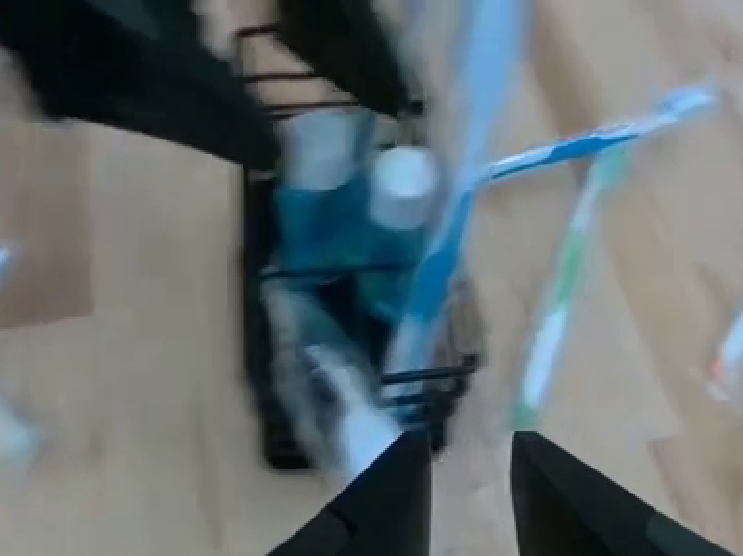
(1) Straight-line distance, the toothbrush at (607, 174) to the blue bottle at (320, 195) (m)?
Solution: 0.209 m
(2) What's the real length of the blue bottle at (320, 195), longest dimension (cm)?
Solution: 5.3 cm
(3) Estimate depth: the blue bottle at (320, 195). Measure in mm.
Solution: 211 mm
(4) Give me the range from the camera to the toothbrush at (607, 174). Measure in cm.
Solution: 35.6 cm
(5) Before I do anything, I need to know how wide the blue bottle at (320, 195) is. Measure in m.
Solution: 0.029 m
